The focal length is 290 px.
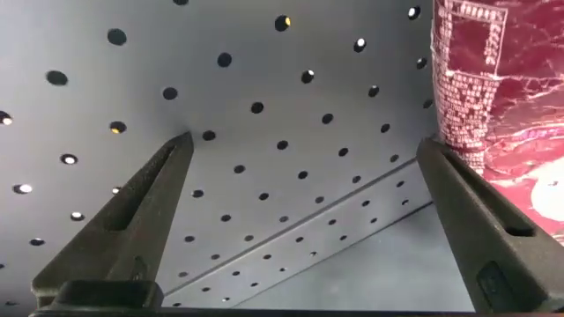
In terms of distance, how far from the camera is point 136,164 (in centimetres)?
12.6

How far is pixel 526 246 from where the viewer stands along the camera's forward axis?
0.075 meters

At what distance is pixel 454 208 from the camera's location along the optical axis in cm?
10.0

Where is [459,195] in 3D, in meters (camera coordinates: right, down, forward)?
(0.060, 0.011, 0.096)

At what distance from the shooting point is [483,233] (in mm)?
85

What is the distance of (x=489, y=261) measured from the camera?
0.082 metres

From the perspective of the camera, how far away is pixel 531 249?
74 mm

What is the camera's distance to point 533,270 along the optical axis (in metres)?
0.069

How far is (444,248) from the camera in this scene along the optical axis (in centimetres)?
20.7

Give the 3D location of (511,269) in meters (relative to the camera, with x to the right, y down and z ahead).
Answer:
(0.060, 0.028, 0.074)

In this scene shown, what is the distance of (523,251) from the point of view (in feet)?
0.242

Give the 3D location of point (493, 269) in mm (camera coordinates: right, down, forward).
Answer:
(60, 30, 81)
